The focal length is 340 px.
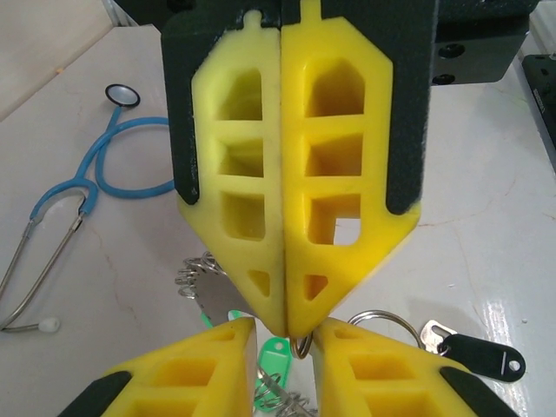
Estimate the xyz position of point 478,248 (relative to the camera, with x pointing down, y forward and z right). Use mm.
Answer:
(33, 277, 163)

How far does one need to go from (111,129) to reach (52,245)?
0.564 feet

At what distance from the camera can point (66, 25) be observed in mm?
633

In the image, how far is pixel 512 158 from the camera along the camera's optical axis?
33.6 cm

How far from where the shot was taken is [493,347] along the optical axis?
218mm

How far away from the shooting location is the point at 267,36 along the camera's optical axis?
0.199 ft

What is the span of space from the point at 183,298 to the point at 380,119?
0.26 metres

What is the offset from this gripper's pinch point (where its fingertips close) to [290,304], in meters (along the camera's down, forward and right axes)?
(-0.015, -0.023, 0.001)

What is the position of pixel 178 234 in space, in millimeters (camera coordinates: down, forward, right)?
(25, 322, -94)

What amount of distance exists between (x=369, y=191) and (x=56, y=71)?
73.4cm

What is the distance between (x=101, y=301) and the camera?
0.28 metres

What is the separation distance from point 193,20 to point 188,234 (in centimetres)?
27.1

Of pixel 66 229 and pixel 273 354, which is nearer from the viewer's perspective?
pixel 273 354

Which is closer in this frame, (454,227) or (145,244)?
(454,227)

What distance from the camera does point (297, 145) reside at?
6.3 centimetres

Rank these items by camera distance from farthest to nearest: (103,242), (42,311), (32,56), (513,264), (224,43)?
(32,56)
(103,242)
(42,311)
(513,264)
(224,43)

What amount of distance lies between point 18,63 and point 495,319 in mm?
732

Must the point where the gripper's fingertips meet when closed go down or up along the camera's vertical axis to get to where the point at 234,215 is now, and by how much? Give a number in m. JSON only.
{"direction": "up", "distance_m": 0.033}

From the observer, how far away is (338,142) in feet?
0.21

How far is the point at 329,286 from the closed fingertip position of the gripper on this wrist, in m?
0.03

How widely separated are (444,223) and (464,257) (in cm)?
3.5

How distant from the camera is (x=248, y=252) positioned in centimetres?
7.1

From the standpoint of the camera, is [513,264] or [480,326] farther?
[513,264]

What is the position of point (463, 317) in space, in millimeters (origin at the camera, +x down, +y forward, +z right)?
(78, 242, 132)

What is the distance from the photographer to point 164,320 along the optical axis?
0.877ft

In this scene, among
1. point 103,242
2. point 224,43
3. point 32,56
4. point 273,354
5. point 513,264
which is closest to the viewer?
point 224,43

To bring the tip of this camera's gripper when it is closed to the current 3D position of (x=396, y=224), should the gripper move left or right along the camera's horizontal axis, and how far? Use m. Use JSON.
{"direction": "right", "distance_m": 0.019}
